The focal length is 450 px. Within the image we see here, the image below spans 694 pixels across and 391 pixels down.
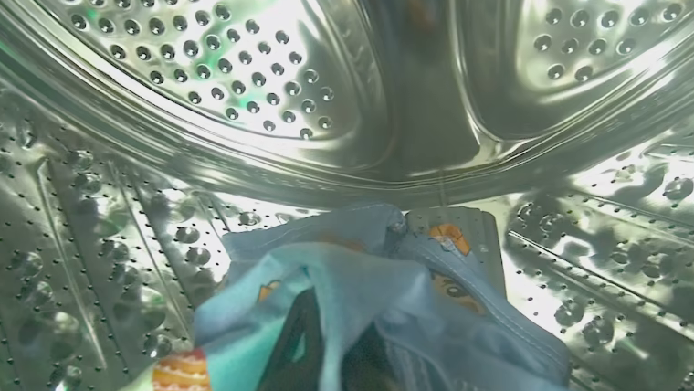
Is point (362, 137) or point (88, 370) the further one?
point (362, 137)

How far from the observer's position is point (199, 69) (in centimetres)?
29.2

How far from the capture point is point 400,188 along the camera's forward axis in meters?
0.337

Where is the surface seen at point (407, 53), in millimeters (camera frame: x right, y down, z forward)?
(36, -84, 273)

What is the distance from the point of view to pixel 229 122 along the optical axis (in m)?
0.315

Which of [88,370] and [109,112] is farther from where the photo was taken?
[109,112]

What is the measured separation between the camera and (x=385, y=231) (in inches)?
9.52

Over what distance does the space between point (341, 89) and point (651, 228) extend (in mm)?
197

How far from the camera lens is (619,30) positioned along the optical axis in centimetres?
25.6

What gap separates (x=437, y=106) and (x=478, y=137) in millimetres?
38

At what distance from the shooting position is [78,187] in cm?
27.0

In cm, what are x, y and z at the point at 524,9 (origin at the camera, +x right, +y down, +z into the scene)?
(9.7, -10.2, 25.1)

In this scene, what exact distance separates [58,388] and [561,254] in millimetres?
277

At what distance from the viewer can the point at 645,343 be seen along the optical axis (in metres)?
0.212

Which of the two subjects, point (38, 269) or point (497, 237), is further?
point (497, 237)

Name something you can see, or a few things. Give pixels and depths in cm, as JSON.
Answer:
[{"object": "steel drum", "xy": [168, 20], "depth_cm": 27.0}]

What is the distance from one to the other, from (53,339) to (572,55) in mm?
324

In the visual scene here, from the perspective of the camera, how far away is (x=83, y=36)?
276mm
